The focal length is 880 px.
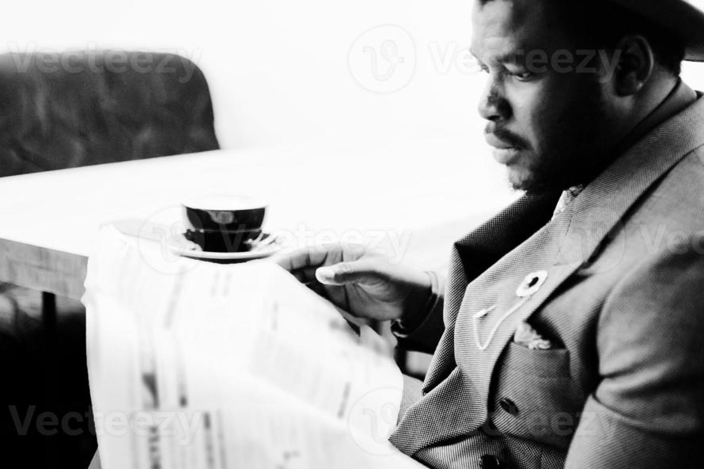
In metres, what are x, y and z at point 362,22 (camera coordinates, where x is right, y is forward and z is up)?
(0.04, 3.12, 0.74)

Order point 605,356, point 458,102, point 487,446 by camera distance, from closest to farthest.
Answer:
point 605,356
point 487,446
point 458,102

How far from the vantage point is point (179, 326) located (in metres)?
0.86

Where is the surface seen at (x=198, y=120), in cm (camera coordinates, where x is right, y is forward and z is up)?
(-50, 295, 37)

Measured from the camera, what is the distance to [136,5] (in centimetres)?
300

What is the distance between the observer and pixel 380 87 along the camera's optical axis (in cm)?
314

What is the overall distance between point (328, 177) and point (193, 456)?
1280 millimetres

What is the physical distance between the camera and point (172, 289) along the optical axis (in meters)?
0.93

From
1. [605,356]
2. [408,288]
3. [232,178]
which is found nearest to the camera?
[605,356]

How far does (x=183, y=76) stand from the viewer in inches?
114

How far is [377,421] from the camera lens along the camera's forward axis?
0.98 m

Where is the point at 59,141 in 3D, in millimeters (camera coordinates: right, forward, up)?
(-792, 2494, 252)

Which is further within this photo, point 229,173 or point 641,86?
point 229,173

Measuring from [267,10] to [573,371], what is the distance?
2.65 m

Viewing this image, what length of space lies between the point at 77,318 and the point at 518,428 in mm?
1464

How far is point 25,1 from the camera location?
2728mm

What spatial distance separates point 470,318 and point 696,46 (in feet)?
1.20

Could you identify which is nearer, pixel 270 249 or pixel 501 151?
pixel 501 151

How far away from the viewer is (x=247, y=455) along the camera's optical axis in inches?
26.9

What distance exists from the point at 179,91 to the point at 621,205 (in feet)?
7.42

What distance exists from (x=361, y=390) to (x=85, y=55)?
1936 mm

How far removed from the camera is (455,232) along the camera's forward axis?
152 cm

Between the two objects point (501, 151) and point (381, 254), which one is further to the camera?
point (381, 254)
